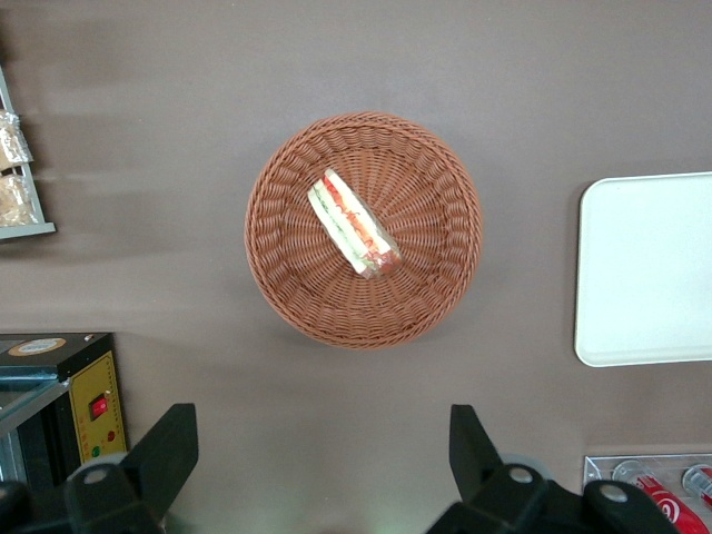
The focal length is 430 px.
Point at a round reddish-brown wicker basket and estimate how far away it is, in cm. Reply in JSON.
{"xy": [279, 267], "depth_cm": 57.5}
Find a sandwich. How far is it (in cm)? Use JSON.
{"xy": [354, 224], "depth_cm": 48.3}
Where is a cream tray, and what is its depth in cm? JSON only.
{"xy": [651, 273], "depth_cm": 59.6}
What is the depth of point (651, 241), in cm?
58.7
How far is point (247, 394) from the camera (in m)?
0.639
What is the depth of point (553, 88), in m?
0.550
